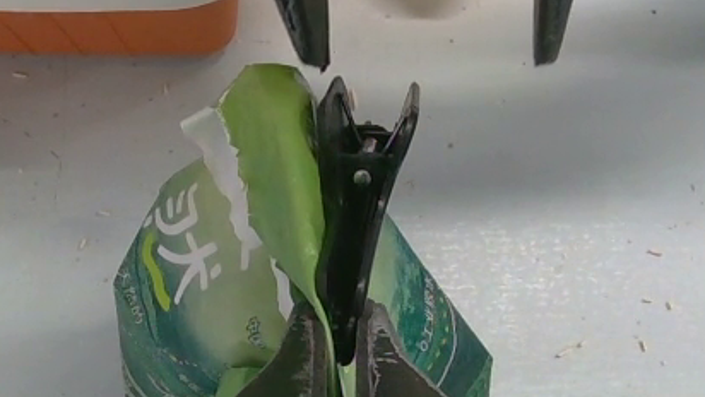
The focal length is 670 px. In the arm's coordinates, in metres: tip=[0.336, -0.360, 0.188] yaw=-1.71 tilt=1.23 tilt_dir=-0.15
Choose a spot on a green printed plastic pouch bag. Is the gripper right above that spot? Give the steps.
Green printed plastic pouch bag: pixel (219, 262)
Going straight down, the gripper lands at: (345, 300)
Gap right in the picture ≈ -0.035 m
Gap up in the picture ≈ 0.022 m
Picture right, in the arm's axes = (cos(yaw), sin(yaw)) = (cos(-1.71), sin(-1.71)) = (-0.139, -0.990)
Picture up, in the arm's axes = (-sin(yaw), cos(yaw)) = (0.990, -0.139)
Move = gap right · picture right + gap up · picture up = -0.035 · (-0.139, -0.990) + 0.022 · (0.990, -0.139) = (0.027, 0.032) m
New position = tip + move = (0.336, -0.360) + (0.027, 0.032) = (0.363, -0.328) m
Distance to move = √(0.027² + 0.032²) = 0.042 m
Lined up (within 0.02 m)? 0.042 ≥ 0.02, so no
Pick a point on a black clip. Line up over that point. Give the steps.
Black clip: pixel (360, 156)
Going straight down, the gripper lands at: (345, 300)
Gap right in the picture ≈ 0.005 m
Gap up in the picture ≈ 0.039 m
Picture right, in the arm's axes = (cos(yaw), sin(yaw)) = (cos(-1.71), sin(-1.71)) = (-0.139, -0.990)
Picture up, in the arm's axes = (-sin(yaw), cos(yaw)) = (0.990, -0.139)
Move = gap right · picture right + gap up · picture up = 0.005 · (-0.139, -0.990) + 0.039 · (0.990, -0.139) = (0.038, -0.010) m
New position = tip + move = (0.336, -0.360) + (0.038, -0.010) = (0.374, -0.370) m
Distance to move = √(0.038² + (-0.010)²) = 0.039 m
Lined up before moving (within 0.02 m)? 0.039 ≥ 0.02, so no
